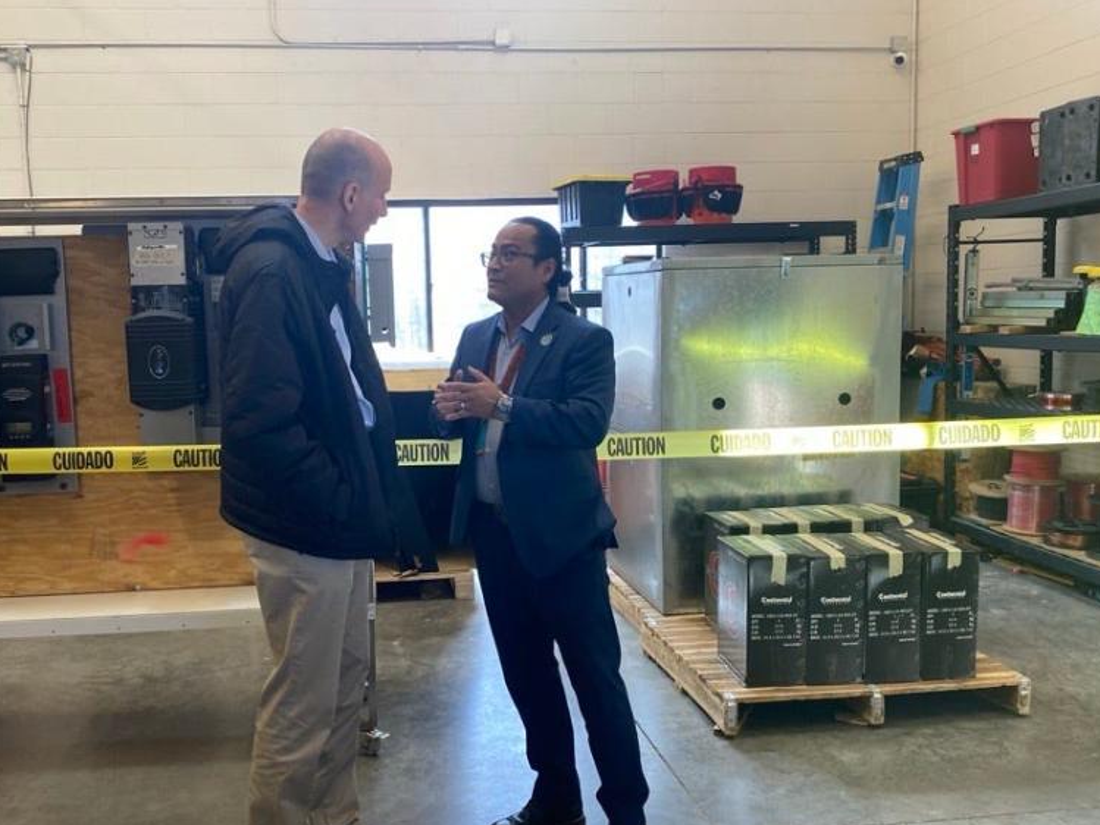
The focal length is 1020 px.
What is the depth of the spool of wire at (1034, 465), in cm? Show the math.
Endpoints: (1009, 465), (1060, 465)
Actual size ≈ 27.1 cm
Size in pixels = 1060 - 1009 = 51 px
Distance = focal length * actual size / size in pixels = 1020 * 27.1 / 51 = 542.0 cm
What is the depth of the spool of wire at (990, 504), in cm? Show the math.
Endpoints: (990, 480), (990, 521)
Actual size ≈ 23.6 cm
Size in pixels = 521 - 480 = 41 px
Distance = focal length * actual size / size in pixels = 1020 * 23.6 / 41 = 587.1 cm
